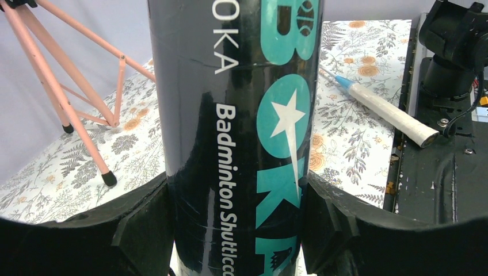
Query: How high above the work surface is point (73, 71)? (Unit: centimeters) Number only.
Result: 15.9
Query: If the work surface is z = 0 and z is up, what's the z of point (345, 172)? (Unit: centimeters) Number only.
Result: 0.0
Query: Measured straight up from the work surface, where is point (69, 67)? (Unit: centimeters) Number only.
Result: 16.8
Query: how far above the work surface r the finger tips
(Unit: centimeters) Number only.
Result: 20.4
